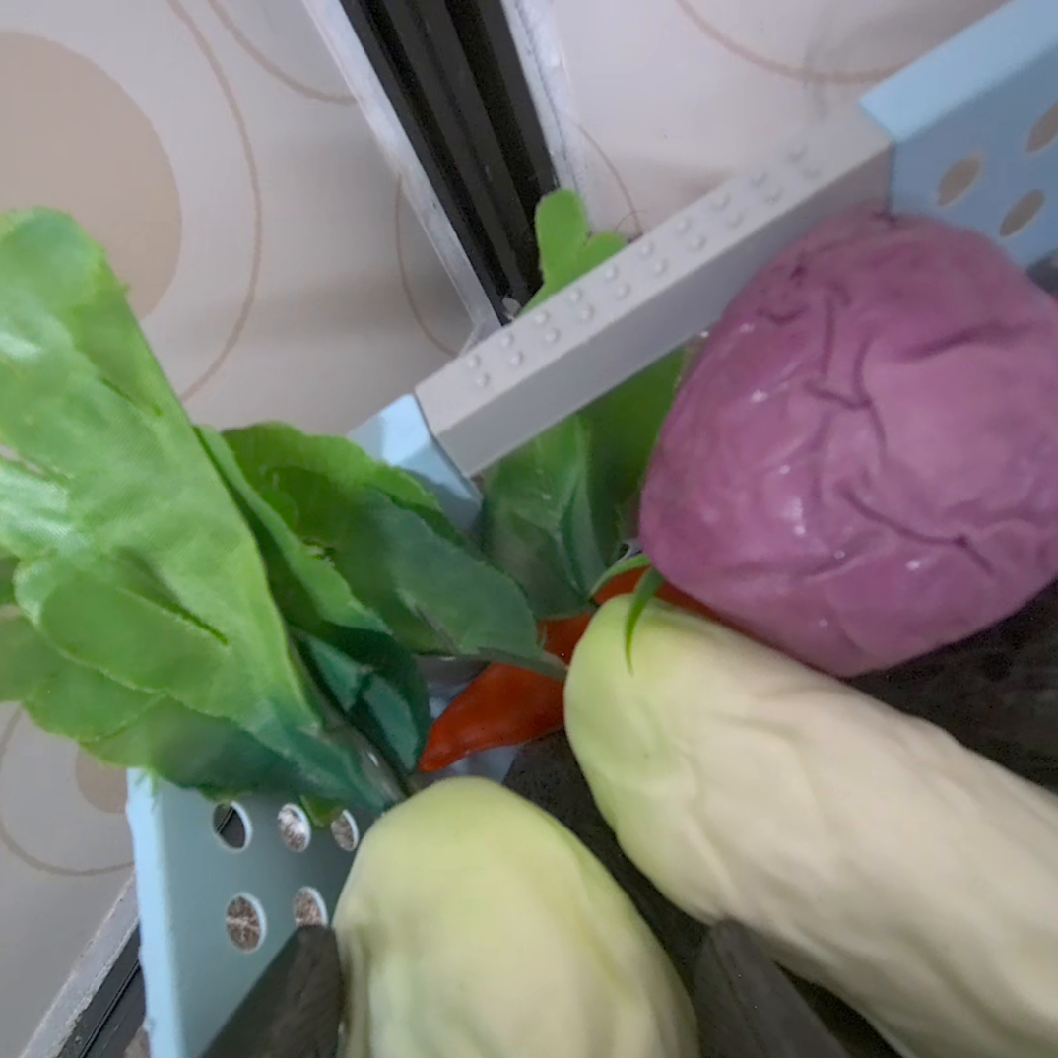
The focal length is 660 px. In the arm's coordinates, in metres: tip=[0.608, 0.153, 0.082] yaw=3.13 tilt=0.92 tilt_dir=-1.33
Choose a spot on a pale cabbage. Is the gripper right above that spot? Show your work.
Pale cabbage: pixel (500, 1023)
Where the gripper would land: (510, 974)
Error right in the image: about 0.005 m
Error up in the image: about -0.003 m
Image right, in the arm's axes = (cos(yaw), sin(yaw)) = (cos(3.13), sin(3.13)) = (-1.000, 0.012)
Image up, in the arm's axes = (-sin(yaw), cos(yaw)) = (-0.012, -1.000)
Move = error right * image right + error up * image up = 0.005 * (-1.000, 0.012) + (-0.003) * (-0.012, -1.000) = (-0.005, 0.003) m
Goal = tip + move = (0.608, 0.153) + (-0.005, 0.003) = (0.603, 0.156) m
Length of the move = sqrt((-0.005)^2 + 0.003^2) = 0.006 m
Lined up (within 0.02 m)? 0.006 < 0.02, so yes
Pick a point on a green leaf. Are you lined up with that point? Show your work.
Green leaf: pixel (111, 491)
Where the gripper would land: (510, 974)
Error right in the image: about -0.038 m
Error up in the image: about 0.054 m
Image right, in the arm's axes = (cos(yaw), sin(yaw)) = (cos(3.13), sin(3.13)) = (-1.000, 0.012)
Image up, in the arm's axes = (-sin(yaw), cos(yaw)) = (-0.012, -1.000)
Move = error right * image right + error up * image up = -0.038 * (-1.000, 0.012) + 0.054 * (-0.012, -1.000) = (0.037, -0.054) m
Goal = tip + move = (0.608, 0.153) + (0.037, -0.054) = (0.645, 0.099) m
Length of the move = sqrt(0.037^2 + (-0.054)^2) = 0.065 m
Lined up (within 0.02 m)? 0.065 >= 0.02, so no
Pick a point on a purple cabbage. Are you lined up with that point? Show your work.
Purple cabbage: pixel (880, 439)
Where the gripper would land: (510, 974)
Error right in the image: about 0.054 m
Error up in the image: about 0.055 m
Image right, in the arm's axes = (cos(yaw), sin(yaw)) = (cos(3.13), sin(3.13)) = (-1.000, 0.012)
Image up, in the arm's axes = (-sin(yaw), cos(yaw)) = (-0.012, -1.000)
Move = error right * image right + error up * image up = 0.054 * (-1.000, 0.012) + 0.055 * (-0.012, -1.000) = (-0.055, -0.054) m
Goal = tip + move = (0.608, 0.153) + (-0.055, -0.054) = (0.553, 0.099) m
Length of the move = sqrt((-0.055)^2 + (-0.054)^2) = 0.077 m
Lined up (within 0.02 m)? 0.077 >= 0.02, so no
